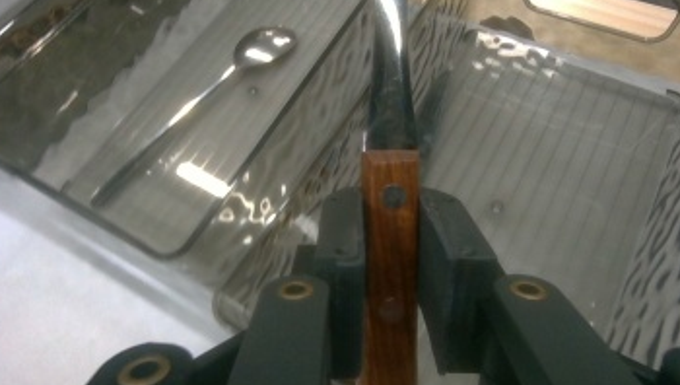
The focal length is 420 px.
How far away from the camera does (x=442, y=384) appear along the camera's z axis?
20.4 centimetres

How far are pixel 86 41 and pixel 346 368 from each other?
27.5 cm

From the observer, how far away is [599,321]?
209mm

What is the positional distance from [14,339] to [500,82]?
335 mm

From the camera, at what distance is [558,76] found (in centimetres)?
28.1

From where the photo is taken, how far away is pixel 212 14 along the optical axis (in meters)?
0.338

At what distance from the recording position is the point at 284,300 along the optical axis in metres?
0.063

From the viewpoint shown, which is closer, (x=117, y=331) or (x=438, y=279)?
(x=438, y=279)

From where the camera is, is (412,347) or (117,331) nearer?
(412,347)

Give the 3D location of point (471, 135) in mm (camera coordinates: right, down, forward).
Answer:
(84, -37, 268)

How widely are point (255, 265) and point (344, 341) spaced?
0.346ft

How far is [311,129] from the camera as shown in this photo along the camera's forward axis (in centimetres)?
22.8

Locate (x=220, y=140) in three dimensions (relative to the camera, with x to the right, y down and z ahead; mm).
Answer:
(-80, -35, 285)

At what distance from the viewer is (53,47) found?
24.5cm

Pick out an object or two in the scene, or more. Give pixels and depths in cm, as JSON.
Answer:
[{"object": "metal utensil", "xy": [391, 105], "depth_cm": 8.6}, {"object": "metal spoon", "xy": [222, 76], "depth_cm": 31.2}]

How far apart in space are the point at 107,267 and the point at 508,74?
11.21 inches

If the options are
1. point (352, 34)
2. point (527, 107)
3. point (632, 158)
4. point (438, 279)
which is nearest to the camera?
point (438, 279)

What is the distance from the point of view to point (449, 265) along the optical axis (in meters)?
0.068
